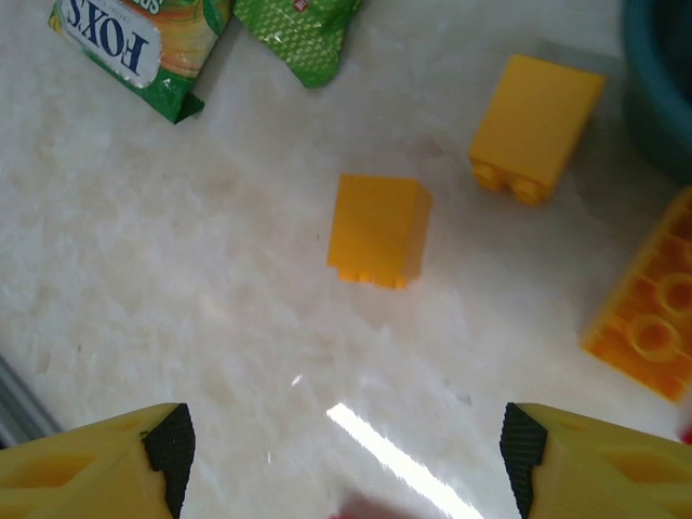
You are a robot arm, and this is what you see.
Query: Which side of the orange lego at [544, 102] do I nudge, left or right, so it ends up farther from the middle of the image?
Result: left
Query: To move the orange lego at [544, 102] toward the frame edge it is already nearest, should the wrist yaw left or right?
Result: left
